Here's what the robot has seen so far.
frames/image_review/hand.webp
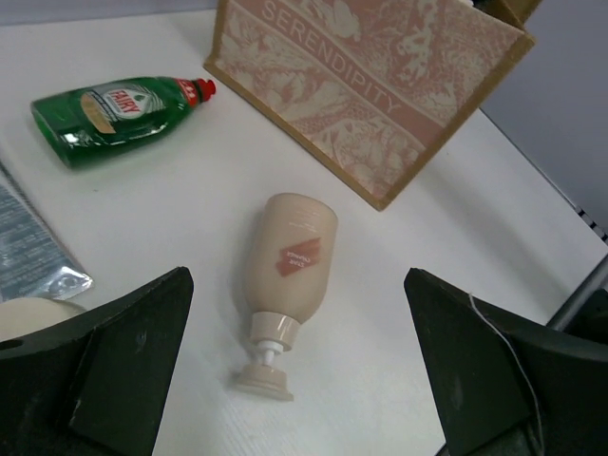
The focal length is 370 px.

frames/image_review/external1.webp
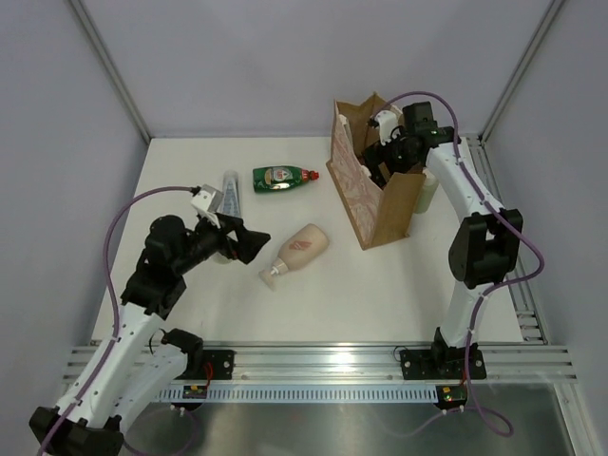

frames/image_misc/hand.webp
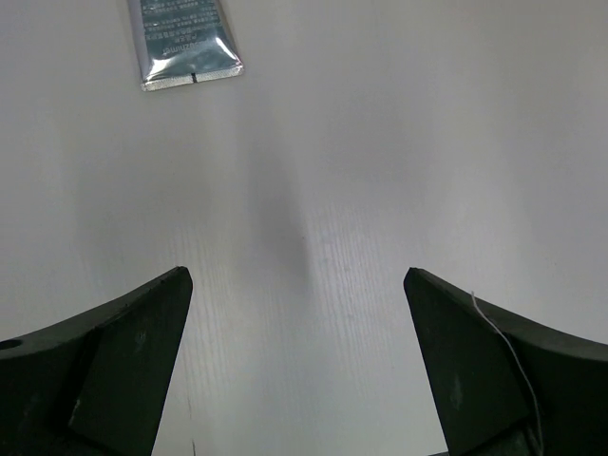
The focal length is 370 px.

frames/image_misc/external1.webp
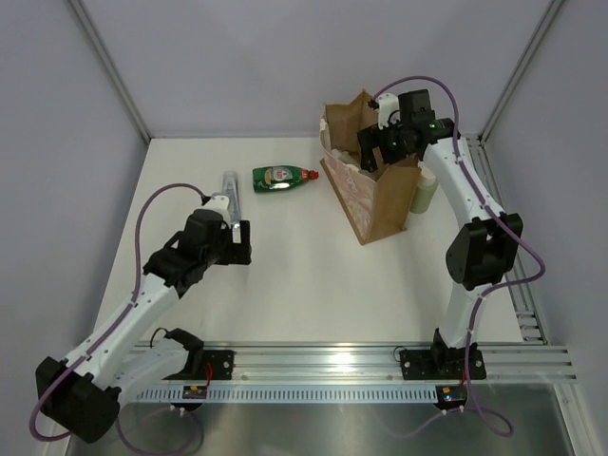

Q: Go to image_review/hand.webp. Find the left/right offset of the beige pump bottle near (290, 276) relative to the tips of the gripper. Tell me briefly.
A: About 1.4 cm left.
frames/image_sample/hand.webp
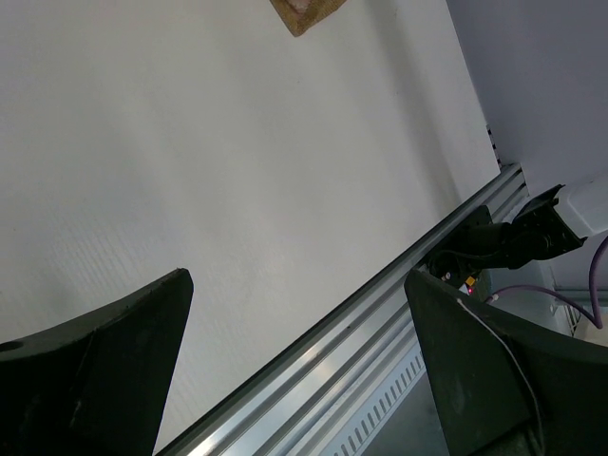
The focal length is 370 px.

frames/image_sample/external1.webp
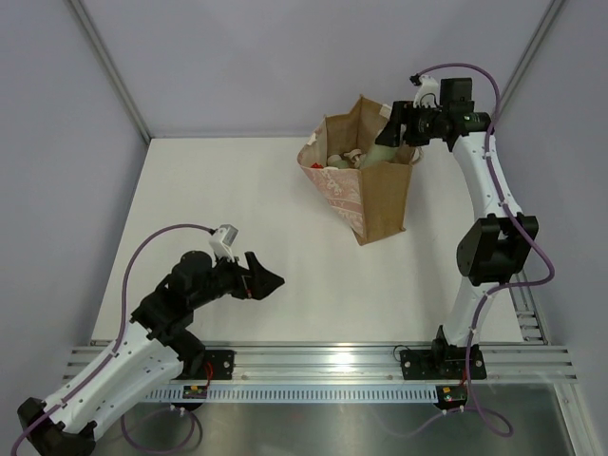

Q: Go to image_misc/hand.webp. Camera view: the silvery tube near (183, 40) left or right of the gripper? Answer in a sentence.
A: That's left.
